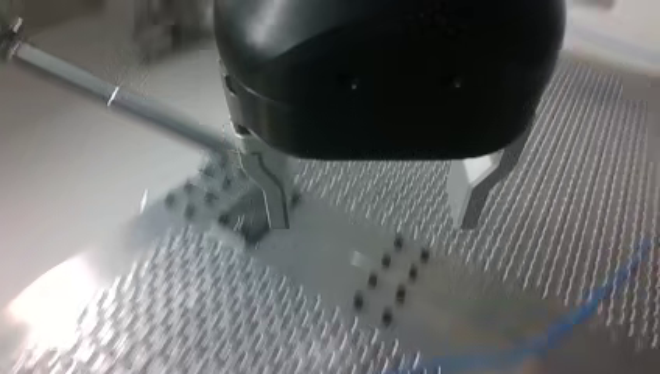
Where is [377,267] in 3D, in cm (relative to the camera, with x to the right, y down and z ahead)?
(4.3, 6.6, 47.9)

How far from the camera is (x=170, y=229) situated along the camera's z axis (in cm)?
49.6

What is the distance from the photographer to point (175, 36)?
226.6 cm

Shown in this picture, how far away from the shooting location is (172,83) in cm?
209.1

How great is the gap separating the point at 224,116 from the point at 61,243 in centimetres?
80.7

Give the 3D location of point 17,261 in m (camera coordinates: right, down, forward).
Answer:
(-0.894, 0.167, 1.335)

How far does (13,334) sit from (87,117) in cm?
172.3

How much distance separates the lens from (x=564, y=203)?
0.580 m

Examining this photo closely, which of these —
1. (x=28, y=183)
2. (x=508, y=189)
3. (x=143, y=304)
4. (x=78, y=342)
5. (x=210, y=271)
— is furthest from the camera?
(x=28, y=183)

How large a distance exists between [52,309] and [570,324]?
1.532ft

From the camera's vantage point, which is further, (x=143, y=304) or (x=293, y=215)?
(x=293, y=215)

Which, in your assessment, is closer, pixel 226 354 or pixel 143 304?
pixel 226 354

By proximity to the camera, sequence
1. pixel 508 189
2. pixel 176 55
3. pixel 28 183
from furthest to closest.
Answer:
pixel 176 55
pixel 28 183
pixel 508 189

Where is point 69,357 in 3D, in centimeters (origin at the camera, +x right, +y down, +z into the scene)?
(-21.3, 12.4, 37.9)

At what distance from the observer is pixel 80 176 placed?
1627mm

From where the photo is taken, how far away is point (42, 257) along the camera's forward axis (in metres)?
1.351

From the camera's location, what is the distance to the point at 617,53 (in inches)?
45.19

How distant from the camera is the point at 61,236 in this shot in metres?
1.418

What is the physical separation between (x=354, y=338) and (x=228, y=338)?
0.108 metres

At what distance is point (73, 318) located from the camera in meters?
0.407

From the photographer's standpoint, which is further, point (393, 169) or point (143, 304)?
point (393, 169)

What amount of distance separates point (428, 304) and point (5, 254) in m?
1.365

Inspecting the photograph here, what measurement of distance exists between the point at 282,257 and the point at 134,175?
1352 mm
